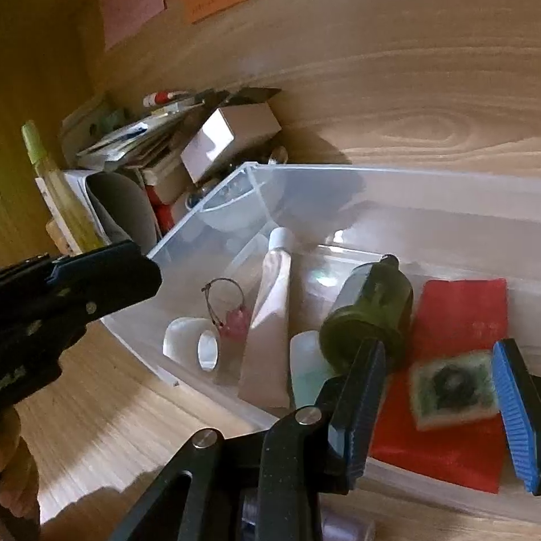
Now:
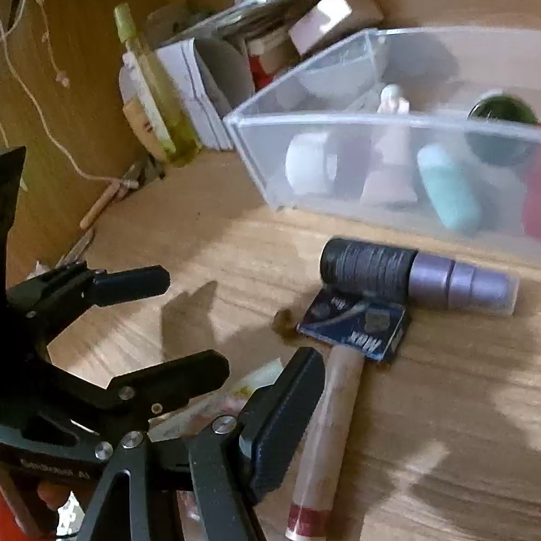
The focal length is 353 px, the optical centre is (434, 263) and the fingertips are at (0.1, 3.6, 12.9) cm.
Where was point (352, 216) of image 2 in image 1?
[234, 412]
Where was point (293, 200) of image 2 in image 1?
[184, 383]
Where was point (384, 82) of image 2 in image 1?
[275, 219]
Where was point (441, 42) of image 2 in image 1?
[323, 182]
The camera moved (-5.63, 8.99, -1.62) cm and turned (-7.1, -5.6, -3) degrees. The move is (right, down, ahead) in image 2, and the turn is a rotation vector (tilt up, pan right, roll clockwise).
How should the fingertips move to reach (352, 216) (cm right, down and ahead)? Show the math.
Same point in image 1: (234, 412)
Lens distortion: too large to triangulate
Depth by eye ~ 20.7 cm
Right of the camera ~ -5.0 cm
Down from the camera ~ -2.8 cm
Offset = (right, down, depth) - fingertips = (-5.0, -2.8, 20.7) - (0.1, 3.6, 12.9) = (-5.1, -6.4, 7.8) cm
If I closed now, would that point be between the fingertips? no
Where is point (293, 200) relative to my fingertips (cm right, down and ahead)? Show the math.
Same point in image 1: (184, 383)
Lens distortion: too large to triangulate
Depth by eye ~ 22.0 cm
Right of the camera ~ -9.4 cm
Down from the camera ~ -4.2 cm
Offset = (right, down, depth) - fingertips = (-9.4, -4.2, 22.0) - (0.1, 3.6, 12.9) = (-9.5, -7.8, 9.1) cm
If I closed now, would that point be between the fingertips? no
